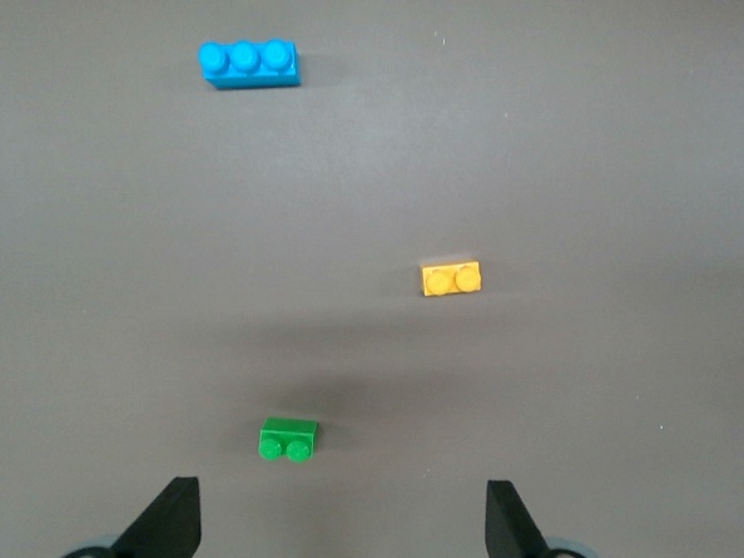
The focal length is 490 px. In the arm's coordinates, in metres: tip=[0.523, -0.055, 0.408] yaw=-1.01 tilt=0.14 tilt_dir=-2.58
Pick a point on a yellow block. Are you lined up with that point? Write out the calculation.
Yellow block: pixel (449, 279)
Going straight down, the gripper lands at: (366, 277)
Gap right in the image ≈ 0.091 m
Gap up in the image ≈ 0.004 m
Image right, in the arm's axes = (cos(yaw), sin(yaw)) = (cos(-1.01), sin(-1.01)) = (0.532, -0.847)
Image up, in the arm's axes = (-sin(yaw), cos(yaw)) = (0.847, 0.532)
Move = gap right * image right + gap up * image up = 0.091 * (0.532, -0.847) + 0.004 * (0.847, 0.532) = (0.052, -0.075) m
Target = tip + move = (0.523, -0.055) + (0.052, -0.075) = (0.575, -0.130) m
Length of the move = sqrt(0.052^2 + (-0.075)^2) = 0.091 m
Lined up (within 0.02 m)? 0.091 >= 0.02, so no
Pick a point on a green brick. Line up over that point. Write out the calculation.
Green brick: pixel (284, 435)
Going straight down, the gripper lands at: (366, 277)
Gap right in the image ≈ -0.101 m
Gap up in the image ≈ -0.179 m
Image right, in the arm's axes = (cos(yaw), sin(yaw)) = (cos(-1.01), sin(-1.01)) = (0.532, -0.847)
Image up, in the arm's axes = (-sin(yaw), cos(yaw)) = (0.847, 0.532)
Move = gap right * image right + gap up * image up = -0.101 * (0.532, -0.847) + (-0.179) * (0.847, 0.532) = (-0.205, -0.010) m
Target = tip + move = (0.523, -0.055) + (-0.205, -0.010) = (0.318, -0.065) m
Length of the move = sqrt((-0.205)^2 + (-0.010)^2) = 0.205 m
Lined up before the move (within 0.02 m)? 0.205 >= 0.02, so no
